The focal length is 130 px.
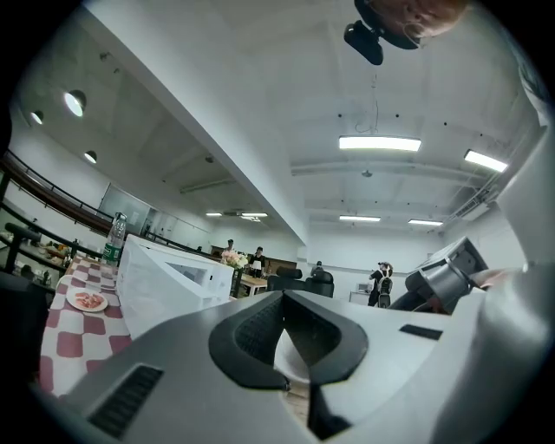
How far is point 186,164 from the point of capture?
330.6 cm

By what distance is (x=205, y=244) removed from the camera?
574.8 cm

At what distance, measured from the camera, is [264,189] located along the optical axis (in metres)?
2.228

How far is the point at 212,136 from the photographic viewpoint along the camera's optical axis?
1190mm

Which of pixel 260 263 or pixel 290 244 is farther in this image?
pixel 290 244

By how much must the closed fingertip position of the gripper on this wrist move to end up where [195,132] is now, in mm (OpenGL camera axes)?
(-923, 1061, -1002)

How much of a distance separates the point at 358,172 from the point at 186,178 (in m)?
5.320

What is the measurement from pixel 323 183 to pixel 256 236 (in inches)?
149.72

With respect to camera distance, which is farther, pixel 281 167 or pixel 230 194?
pixel 230 194

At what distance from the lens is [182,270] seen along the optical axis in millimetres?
599

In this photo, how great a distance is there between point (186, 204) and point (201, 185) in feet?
5.243

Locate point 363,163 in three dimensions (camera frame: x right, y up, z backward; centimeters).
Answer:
(188.6, 137.3, -249.8)

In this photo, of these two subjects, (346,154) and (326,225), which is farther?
(326,225)

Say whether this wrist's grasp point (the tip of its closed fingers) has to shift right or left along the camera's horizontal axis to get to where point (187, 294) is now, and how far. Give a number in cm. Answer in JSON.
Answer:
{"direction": "left", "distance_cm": 12.6}

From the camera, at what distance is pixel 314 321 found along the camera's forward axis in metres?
0.068

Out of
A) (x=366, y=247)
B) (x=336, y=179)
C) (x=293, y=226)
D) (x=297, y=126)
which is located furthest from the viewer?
(x=366, y=247)

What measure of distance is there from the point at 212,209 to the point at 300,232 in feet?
14.421

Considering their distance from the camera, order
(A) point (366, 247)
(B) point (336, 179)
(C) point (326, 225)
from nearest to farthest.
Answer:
(B) point (336, 179) < (A) point (366, 247) < (C) point (326, 225)

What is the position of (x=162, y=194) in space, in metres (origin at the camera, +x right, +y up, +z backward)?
(-4.614, 1.182, -4.111)

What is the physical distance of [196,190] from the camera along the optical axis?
4.595 m

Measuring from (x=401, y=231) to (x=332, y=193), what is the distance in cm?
330.3

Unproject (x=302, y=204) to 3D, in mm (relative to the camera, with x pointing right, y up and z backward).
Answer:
(737, 664, -4213)

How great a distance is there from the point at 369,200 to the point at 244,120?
12.882 feet

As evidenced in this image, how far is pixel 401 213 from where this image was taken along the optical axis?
347.2 cm

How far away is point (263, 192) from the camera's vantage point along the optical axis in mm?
2212

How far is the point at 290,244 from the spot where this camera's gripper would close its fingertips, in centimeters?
533.7

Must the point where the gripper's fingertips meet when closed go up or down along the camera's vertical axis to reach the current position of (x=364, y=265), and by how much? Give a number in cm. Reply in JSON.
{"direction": "down", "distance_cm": 140.6}
